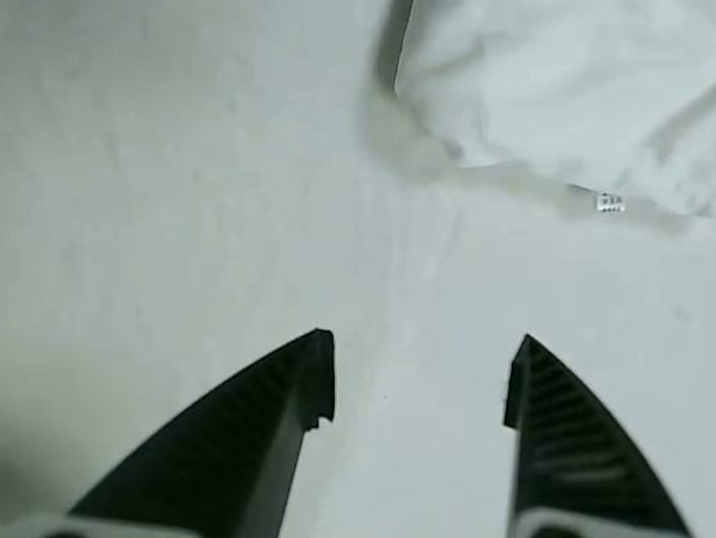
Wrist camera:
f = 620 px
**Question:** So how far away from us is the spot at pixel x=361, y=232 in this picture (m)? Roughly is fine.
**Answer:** Roughly 0.26 m

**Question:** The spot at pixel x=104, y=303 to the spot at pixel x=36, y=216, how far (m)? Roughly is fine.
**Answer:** Roughly 0.04 m

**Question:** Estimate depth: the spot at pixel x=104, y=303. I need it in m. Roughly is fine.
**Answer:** Roughly 0.25 m

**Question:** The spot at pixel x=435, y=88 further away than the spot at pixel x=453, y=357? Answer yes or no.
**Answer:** No

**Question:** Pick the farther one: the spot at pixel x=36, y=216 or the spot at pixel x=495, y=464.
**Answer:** The spot at pixel x=495, y=464

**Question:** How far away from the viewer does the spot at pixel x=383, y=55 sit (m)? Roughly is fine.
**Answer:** Roughly 0.25 m

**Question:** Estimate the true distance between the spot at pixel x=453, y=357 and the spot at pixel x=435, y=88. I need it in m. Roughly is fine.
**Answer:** Roughly 0.12 m

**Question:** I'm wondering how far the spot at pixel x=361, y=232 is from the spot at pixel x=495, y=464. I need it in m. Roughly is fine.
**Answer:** Roughly 0.12 m

